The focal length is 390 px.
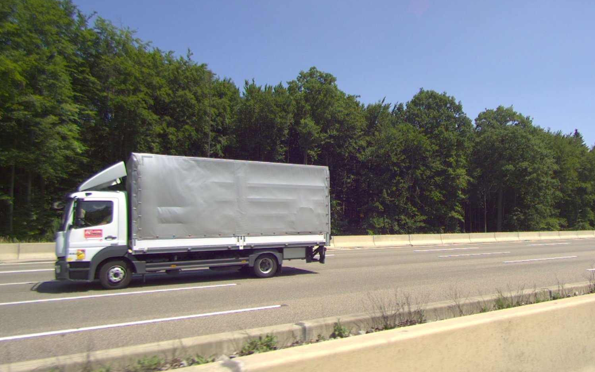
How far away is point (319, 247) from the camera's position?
13.4 m

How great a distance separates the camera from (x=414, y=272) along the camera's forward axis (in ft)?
40.6

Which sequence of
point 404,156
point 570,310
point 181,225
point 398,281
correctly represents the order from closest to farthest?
point 570,310, point 398,281, point 181,225, point 404,156

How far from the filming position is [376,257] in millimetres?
17386

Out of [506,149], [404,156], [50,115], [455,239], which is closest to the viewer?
[455,239]

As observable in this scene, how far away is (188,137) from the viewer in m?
55.8

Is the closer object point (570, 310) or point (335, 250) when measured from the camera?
point (570, 310)

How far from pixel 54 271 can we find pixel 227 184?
7.03m

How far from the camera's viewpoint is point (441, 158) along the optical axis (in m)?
64.9

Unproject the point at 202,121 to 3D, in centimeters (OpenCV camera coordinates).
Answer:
(-1207, -793, 5173)

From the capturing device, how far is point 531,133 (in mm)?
67265

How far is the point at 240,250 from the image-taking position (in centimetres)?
1292

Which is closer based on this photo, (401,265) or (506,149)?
(401,265)

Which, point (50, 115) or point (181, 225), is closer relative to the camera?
point (181, 225)

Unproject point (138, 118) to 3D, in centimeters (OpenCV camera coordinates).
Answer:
(-1789, -732, 4635)

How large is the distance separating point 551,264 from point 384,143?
4483 cm

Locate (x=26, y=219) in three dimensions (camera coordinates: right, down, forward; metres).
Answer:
(-30.69, 3.78, 46.73)

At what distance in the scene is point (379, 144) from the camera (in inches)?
2476

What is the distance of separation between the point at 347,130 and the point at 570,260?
46.3 meters

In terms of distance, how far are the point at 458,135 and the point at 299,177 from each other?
185ft

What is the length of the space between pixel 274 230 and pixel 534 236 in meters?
34.1

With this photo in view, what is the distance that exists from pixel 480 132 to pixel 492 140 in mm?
8267

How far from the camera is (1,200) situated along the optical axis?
147ft
